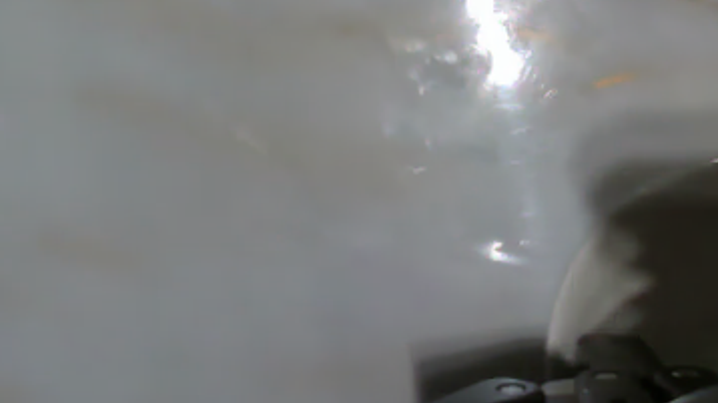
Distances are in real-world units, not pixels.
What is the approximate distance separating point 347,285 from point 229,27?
7.3 cm

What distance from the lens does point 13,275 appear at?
25.4 centimetres

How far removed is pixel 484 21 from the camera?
0.222m

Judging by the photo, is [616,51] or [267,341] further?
[267,341]

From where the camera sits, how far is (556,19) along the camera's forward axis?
218 millimetres

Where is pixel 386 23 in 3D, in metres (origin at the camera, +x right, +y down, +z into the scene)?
(0.007, -0.045, 0.227)

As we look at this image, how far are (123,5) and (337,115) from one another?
0.063 metres

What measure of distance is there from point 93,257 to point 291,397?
0.064m

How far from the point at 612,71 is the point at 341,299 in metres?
0.089

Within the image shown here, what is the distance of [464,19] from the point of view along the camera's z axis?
22.3cm

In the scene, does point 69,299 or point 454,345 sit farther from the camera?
point 69,299

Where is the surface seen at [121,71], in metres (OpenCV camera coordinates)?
(-0.061, -0.034, 0.243)

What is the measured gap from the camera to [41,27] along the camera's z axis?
24.6cm

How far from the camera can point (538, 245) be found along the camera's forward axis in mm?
224

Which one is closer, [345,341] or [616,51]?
[616,51]

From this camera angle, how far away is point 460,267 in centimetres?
22.8

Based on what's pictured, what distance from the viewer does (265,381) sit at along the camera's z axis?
24.2cm

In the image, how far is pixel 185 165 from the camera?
24.1 centimetres

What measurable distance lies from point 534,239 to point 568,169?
0.020 m

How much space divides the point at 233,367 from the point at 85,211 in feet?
0.185

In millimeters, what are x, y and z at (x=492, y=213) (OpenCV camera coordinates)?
(33, 3, 225)
